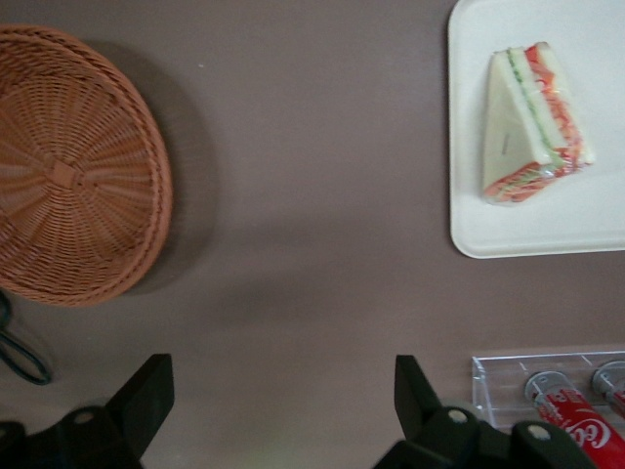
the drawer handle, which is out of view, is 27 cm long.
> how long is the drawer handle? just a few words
27 cm long
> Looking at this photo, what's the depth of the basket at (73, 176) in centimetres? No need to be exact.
43 centimetres
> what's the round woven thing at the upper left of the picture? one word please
basket
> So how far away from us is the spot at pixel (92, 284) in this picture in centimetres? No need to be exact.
44 centimetres
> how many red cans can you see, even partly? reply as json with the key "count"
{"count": 2}
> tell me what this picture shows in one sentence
a black gripper is above a greyish-brown surface with a wicker basket, a wrapped sandwich on a white tray, and red cans in a clear container.
